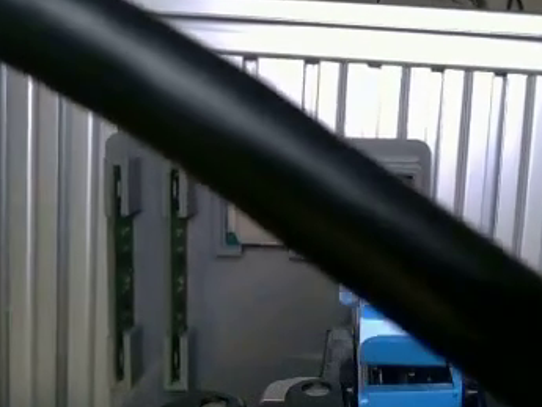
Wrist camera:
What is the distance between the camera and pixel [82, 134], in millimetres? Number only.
418

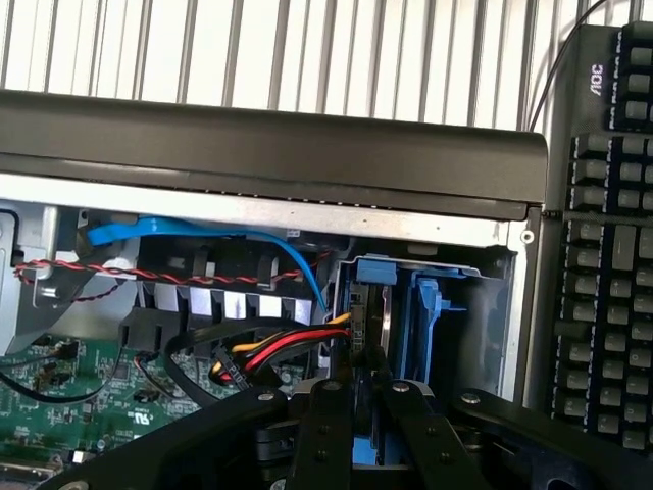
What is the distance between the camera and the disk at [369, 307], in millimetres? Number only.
174

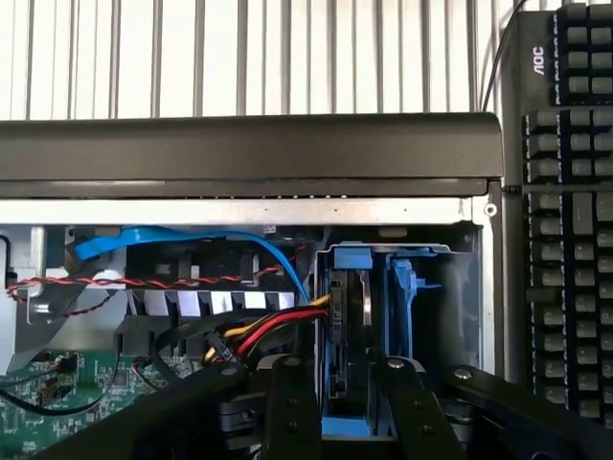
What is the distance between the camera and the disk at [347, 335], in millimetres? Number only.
170

